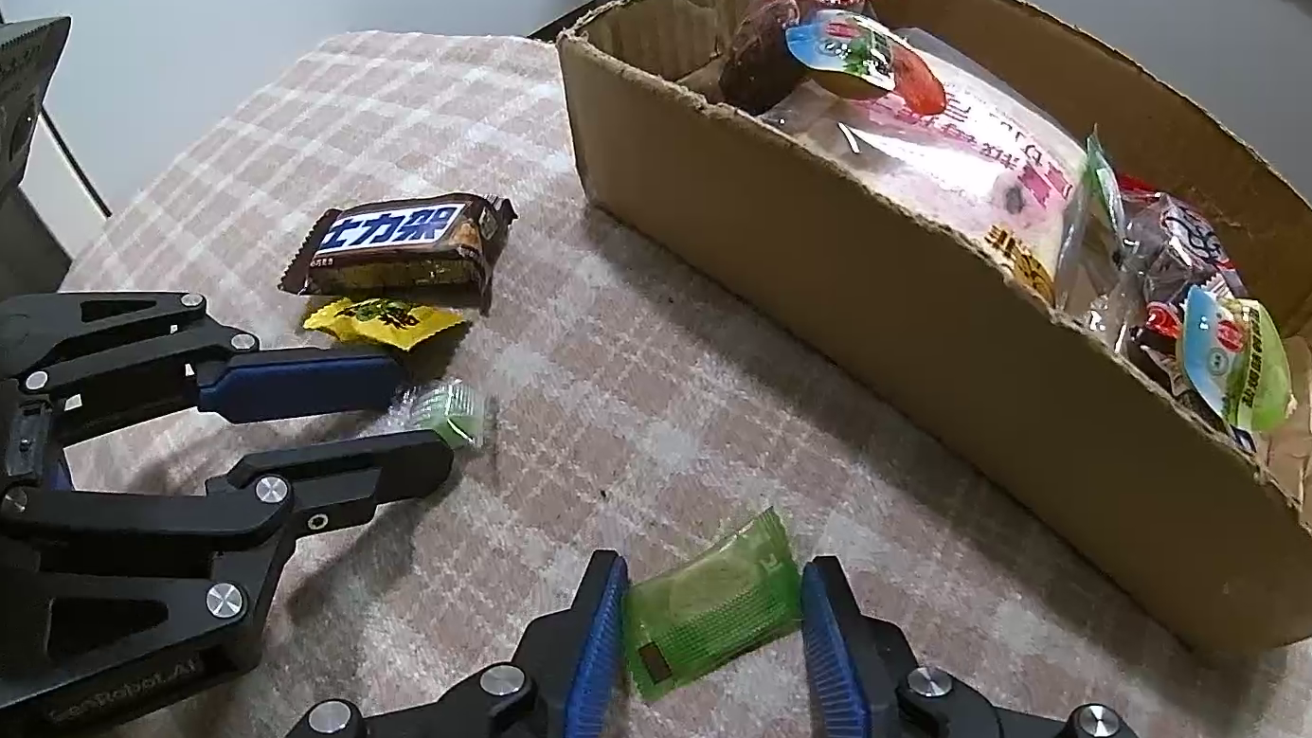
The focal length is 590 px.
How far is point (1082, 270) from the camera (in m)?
0.17
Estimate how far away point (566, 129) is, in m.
0.21
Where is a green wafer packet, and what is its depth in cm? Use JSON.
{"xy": [733, 600], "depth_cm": 11.9}
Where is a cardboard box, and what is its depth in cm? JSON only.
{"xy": [1001, 377], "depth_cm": 10.5}
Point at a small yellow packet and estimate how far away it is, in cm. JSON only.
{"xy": [386, 321], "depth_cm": 15.1}
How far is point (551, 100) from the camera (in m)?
0.22
